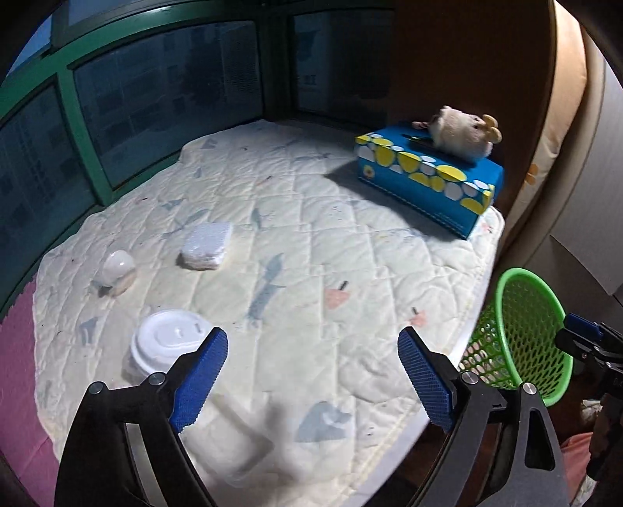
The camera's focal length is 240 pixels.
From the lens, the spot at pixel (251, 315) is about 247 millimetres away.
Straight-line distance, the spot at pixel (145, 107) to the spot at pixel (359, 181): 580 millimetres.
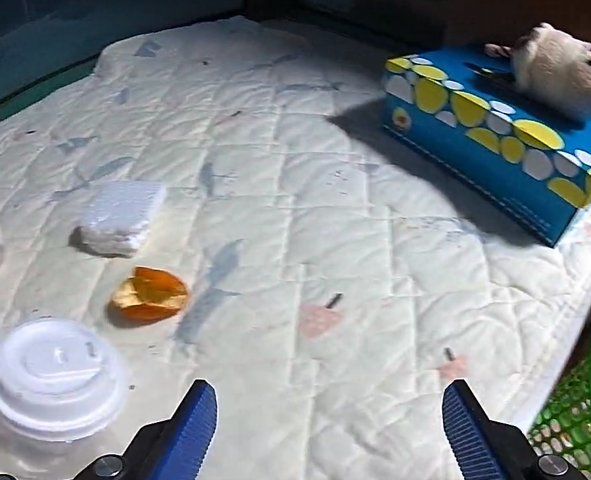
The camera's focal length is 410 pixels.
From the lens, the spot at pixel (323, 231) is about 317 millimetres away.
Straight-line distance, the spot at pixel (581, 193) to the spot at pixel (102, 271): 372 millimetres.
